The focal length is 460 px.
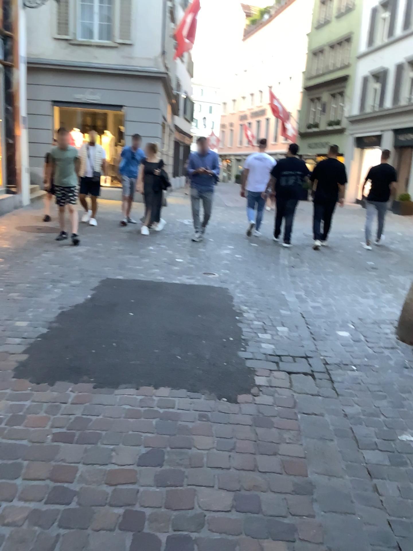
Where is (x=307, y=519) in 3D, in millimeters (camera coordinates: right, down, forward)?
(377, 922, 1702)

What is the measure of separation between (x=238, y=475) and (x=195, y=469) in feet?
0.59

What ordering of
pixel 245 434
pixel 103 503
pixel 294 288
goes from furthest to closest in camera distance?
pixel 294 288, pixel 245 434, pixel 103 503

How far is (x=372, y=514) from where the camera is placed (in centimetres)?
175

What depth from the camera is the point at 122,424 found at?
2180 mm

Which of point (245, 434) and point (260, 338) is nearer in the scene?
point (245, 434)

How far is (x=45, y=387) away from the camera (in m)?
2.48

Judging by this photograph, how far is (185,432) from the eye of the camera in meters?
2.15

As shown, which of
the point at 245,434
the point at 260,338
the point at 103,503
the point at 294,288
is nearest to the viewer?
the point at 103,503

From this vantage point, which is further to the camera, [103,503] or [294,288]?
[294,288]

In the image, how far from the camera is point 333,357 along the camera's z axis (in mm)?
3166

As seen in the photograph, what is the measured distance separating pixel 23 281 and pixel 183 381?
7.89 feet

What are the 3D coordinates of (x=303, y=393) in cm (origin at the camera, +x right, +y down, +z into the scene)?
(56, 71, 263)

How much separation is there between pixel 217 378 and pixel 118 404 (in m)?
0.64

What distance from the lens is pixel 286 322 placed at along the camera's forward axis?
3801 mm

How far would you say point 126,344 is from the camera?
122 inches

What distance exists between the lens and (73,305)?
12.5 ft

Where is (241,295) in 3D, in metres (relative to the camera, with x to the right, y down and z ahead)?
(0.34, 0.25, 4.50)

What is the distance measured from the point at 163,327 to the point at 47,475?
1.74 metres

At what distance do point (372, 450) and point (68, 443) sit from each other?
1.39m

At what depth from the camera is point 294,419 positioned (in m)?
2.36

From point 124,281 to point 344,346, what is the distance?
225 centimetres
